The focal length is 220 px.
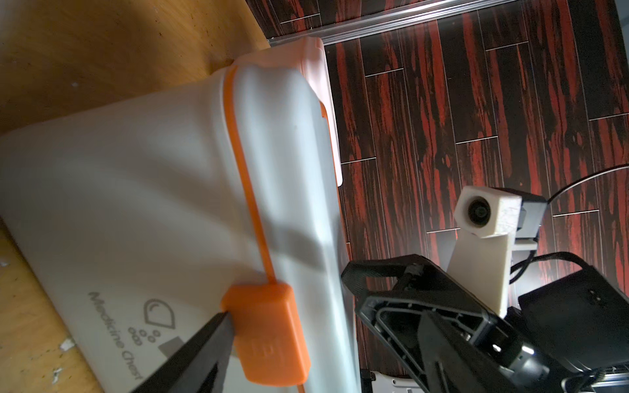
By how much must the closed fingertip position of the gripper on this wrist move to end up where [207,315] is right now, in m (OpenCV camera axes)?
(-0.056, 0.003, 0.013)

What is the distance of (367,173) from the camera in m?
0.659

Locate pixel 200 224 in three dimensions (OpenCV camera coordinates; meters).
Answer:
(-0.052, 0.010, 0.094)

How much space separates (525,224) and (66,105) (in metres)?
0.303

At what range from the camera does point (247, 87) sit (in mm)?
80

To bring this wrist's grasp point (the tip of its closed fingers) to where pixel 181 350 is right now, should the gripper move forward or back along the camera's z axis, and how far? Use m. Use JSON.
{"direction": "back", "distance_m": 0.023}

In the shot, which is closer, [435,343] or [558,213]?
[435,343]

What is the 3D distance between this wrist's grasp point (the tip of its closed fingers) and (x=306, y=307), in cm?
1.1

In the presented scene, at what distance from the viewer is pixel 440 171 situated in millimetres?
629

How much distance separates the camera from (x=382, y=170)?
653 millimetres

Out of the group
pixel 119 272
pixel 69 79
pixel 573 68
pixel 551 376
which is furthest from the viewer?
pixel 573 68

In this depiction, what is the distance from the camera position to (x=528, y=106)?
23.42 inches

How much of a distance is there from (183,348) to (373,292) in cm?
11.9

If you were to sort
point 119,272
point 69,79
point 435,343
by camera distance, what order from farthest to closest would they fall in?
point 69,79 → point 119,272 → point 435,343

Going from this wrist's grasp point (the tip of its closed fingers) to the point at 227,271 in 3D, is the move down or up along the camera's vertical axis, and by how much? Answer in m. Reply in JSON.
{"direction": "up", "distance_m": 0.020}

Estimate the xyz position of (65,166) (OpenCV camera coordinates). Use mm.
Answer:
(-108, -13, 93)

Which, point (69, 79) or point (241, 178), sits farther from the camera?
point (69, 79)

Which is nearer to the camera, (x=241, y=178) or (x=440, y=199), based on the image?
(x=241, y=178)

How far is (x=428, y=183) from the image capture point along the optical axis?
2.084 ft

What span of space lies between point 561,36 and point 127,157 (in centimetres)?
95.0

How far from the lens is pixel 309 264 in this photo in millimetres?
98

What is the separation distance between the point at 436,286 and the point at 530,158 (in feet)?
2.160

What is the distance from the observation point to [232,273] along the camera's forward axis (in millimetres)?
99

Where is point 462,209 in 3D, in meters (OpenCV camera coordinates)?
(0.106, 0.007, 0.167)

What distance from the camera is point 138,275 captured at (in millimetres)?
105

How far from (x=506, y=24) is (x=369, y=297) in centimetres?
82.4

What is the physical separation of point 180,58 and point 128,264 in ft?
0.775
